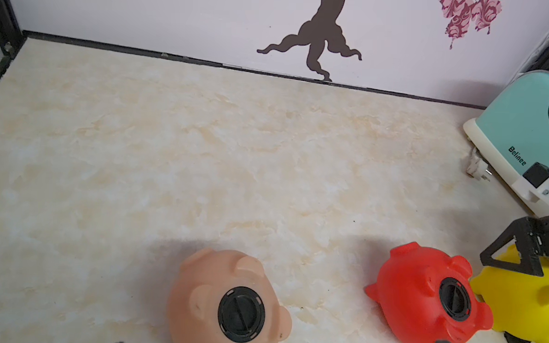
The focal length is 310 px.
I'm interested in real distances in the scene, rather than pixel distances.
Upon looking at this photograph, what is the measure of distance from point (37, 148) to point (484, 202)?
758 millimetres

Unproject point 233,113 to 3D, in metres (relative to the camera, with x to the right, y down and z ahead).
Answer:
(-0.076, -0.100, 0.580)

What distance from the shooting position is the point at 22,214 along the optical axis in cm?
37.2

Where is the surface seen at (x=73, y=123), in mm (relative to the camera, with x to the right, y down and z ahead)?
(-304, -67, 475)

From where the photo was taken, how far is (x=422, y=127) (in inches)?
27.77

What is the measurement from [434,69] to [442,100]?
111mm

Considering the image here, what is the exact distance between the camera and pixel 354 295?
41.0 cm

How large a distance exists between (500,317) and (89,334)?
502 millimetres

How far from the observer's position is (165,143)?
49.5 centimetres

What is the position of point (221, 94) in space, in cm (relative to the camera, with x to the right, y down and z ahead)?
(-10.1, -13.9, 60.4)

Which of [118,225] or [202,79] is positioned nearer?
[118,225]

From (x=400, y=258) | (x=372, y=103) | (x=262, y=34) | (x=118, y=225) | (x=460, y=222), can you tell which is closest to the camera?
(x=400, y=258)

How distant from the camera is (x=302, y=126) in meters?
0.60

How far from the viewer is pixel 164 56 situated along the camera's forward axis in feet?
2.16

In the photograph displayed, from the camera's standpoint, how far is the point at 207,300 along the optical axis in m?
0.26

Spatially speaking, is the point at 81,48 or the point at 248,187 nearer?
the point at 248,187

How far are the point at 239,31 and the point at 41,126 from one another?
39.7cm

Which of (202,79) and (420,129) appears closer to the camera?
(202,79)

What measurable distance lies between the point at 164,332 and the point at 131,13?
53.9cm

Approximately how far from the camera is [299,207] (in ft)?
1.58

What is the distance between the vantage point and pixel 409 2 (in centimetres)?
67.7

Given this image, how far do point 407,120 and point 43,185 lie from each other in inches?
27.15

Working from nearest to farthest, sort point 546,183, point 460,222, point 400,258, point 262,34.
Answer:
point 400,258, point 546,183, point 460,222, point 262,34
